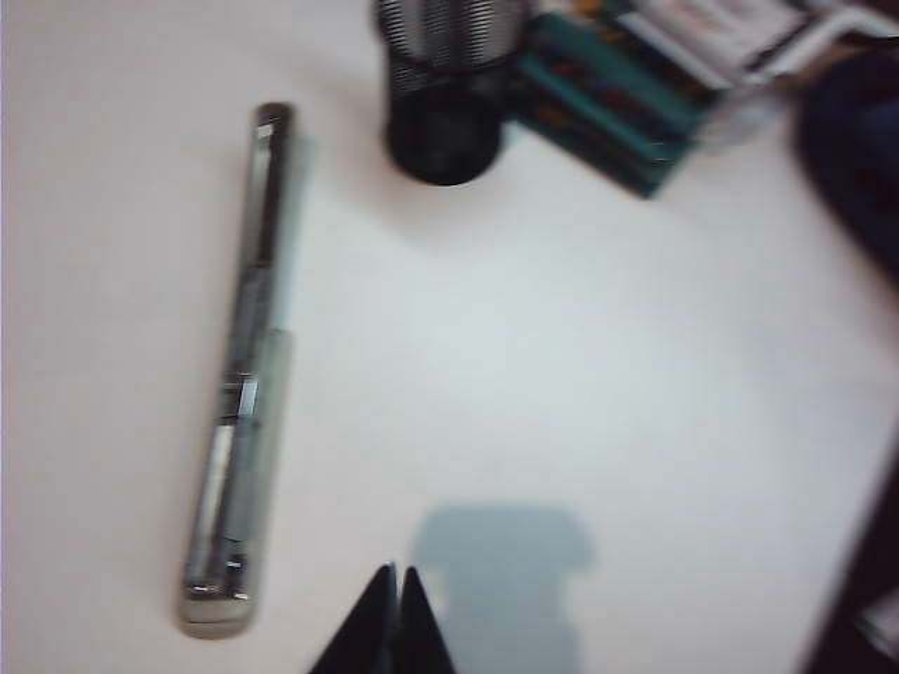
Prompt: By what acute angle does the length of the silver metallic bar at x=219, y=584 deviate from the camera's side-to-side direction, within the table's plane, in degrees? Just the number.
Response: 88

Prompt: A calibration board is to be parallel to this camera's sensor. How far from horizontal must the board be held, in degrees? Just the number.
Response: 22

